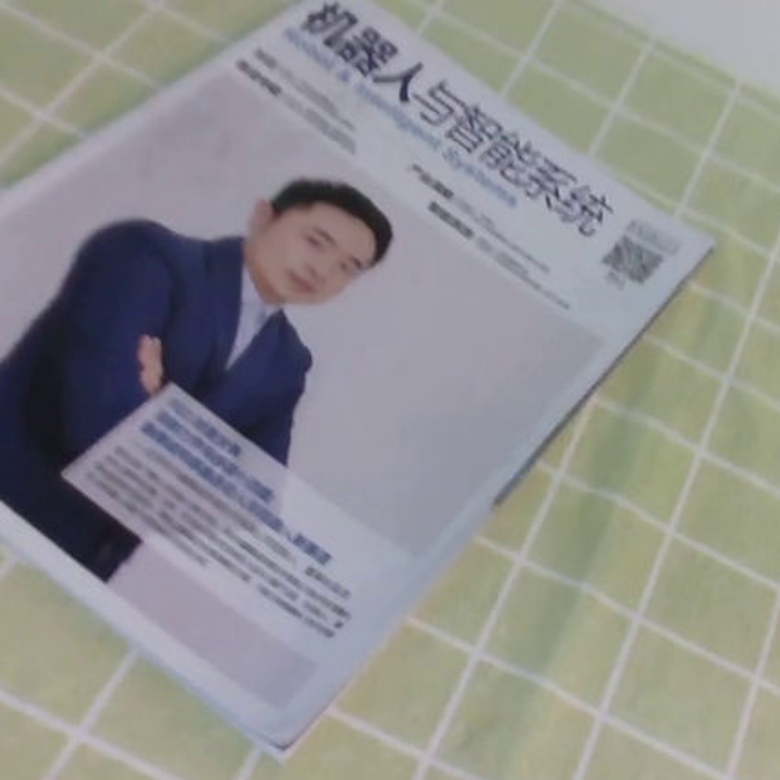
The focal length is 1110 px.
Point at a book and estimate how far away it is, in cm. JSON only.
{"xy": [290, 319], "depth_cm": 41.5}
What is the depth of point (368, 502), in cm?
38.7
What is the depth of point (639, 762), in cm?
36.7
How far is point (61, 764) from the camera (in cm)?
32.2
